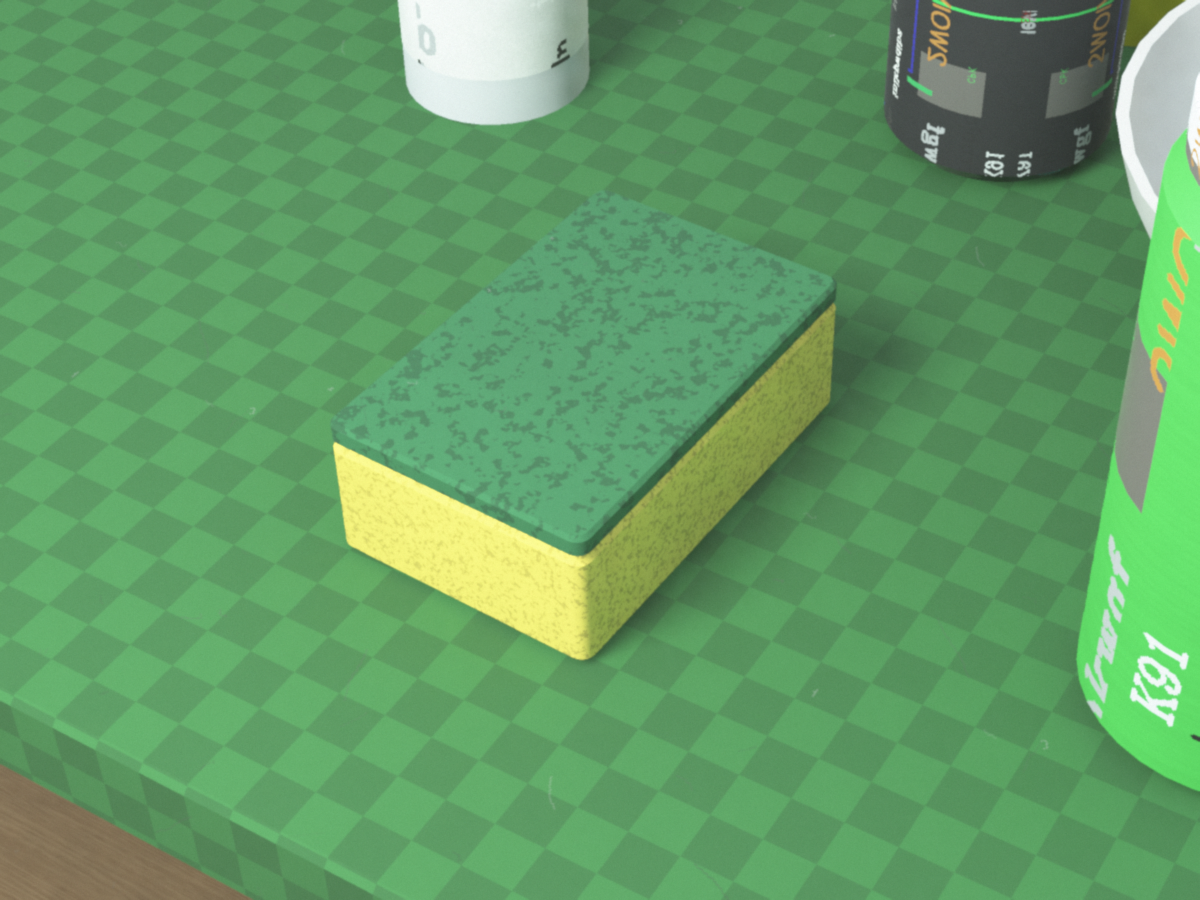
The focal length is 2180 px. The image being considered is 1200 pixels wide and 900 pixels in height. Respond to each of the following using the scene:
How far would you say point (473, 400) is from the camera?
0.49 meters

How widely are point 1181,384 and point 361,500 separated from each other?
0.621ft

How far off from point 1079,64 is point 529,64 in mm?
155

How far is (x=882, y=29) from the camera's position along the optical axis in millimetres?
672

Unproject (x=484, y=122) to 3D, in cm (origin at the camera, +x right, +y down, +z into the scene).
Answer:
(-3.4, -9.6, 63.8)

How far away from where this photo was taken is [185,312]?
0.58 m

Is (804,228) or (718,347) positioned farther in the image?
(804,228)

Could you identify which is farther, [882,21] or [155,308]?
[882,21]

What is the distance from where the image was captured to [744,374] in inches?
19.36

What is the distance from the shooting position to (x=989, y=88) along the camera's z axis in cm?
58.4

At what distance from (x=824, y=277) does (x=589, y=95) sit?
156mm

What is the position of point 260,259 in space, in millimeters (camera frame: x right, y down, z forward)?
(-92, -52, 592)

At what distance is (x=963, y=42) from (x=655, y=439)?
170 millimetres

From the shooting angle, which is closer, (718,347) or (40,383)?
(718,347)

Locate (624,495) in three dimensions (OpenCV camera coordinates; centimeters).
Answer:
(0.5, 1.0, 46.3)

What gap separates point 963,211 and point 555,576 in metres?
0.20

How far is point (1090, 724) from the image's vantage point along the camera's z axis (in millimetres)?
464

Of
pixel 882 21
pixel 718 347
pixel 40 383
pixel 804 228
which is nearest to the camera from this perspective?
pixel 718 347

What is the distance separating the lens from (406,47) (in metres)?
0.64

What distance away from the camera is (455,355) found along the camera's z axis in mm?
499

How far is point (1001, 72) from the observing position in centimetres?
58.0

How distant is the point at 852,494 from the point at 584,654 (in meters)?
0.08

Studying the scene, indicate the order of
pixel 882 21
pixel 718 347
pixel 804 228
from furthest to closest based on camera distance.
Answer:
pixel 882 21
pixel 804 228
pixel 718 347
